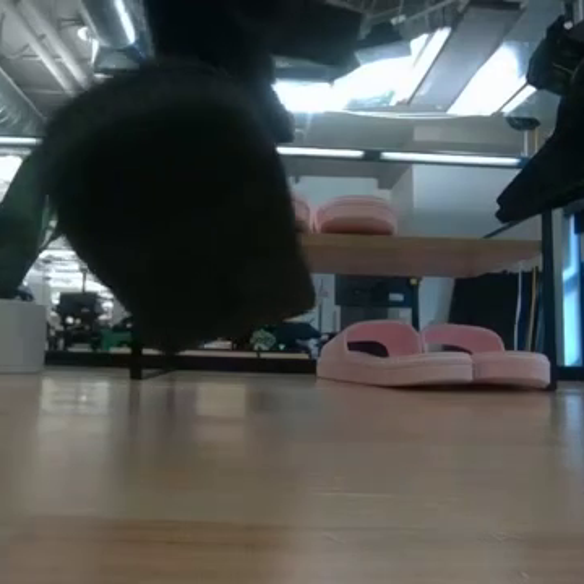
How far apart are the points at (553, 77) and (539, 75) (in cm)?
1.3
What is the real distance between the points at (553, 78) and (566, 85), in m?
0.011
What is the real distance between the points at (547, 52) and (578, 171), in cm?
9.6
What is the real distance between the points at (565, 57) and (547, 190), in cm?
9.9
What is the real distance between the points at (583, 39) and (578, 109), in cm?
5.7
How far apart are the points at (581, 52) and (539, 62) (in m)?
0.033
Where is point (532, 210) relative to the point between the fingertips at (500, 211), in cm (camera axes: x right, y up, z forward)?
3.2, 0.4, 1.5
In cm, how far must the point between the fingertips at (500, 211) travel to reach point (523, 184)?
3.8
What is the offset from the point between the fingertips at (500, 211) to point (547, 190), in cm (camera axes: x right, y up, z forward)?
1.3, 0.8, -4.3
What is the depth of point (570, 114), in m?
0.344
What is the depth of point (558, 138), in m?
0.354
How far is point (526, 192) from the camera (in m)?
0.369
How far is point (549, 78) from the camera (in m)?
0.404
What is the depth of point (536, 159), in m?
0.363
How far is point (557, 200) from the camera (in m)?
0.417
